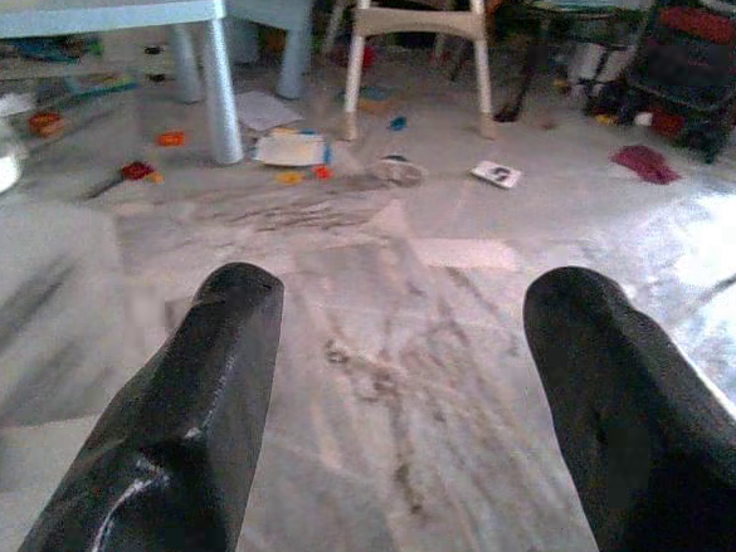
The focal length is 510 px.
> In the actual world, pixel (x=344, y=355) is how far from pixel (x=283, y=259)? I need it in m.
My estimate is 0.31 metres.
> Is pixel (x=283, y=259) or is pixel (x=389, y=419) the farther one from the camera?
Pixel (x=283, y=259) is the more distant one.
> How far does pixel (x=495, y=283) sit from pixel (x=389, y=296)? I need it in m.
Close to 0.27 metres.
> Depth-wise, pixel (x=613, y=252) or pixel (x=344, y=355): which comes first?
That would be pixel (x=344, y=355).
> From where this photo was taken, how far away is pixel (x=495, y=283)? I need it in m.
I'd estimate 1.25 metres.
